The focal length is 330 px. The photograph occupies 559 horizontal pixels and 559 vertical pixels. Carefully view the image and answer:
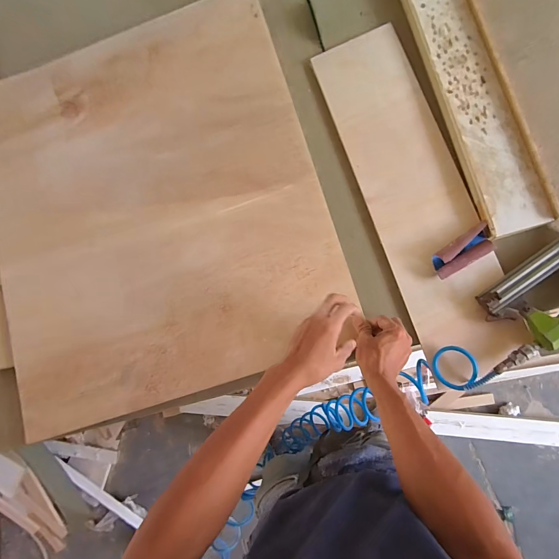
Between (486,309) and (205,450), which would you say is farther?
(486,309)

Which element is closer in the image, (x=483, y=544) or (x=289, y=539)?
(x=483, y=544)

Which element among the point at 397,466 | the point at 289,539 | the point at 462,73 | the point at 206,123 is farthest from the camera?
the point at 206,123

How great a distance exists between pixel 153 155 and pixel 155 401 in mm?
501

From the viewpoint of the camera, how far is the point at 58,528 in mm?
1440

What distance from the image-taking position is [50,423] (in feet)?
2.200

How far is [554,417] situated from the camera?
1059 mm

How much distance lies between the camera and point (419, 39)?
2.155ft

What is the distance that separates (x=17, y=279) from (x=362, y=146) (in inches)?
28.94

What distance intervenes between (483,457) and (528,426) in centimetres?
19.6

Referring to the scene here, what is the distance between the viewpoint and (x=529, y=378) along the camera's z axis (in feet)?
3.617

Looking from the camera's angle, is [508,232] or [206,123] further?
[206,123]

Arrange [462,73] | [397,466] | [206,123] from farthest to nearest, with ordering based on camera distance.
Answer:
[206,123], [462,73], [397,466]

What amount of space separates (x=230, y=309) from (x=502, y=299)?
0.469 m

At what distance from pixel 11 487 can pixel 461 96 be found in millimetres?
2002

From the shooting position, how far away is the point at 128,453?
4.782 ft

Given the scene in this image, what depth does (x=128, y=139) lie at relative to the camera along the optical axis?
0.779m

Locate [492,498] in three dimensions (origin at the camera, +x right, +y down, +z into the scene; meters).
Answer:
(0.756, 0.775, 1.031)

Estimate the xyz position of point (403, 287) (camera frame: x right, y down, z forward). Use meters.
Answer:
(0.225, 0.017, 0.579)

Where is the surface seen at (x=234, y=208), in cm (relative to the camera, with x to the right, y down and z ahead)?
(-8.1, -13.2, 68.5)

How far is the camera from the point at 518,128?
568 millimetres

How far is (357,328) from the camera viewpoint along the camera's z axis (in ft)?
1.827

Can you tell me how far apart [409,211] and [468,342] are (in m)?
0.256
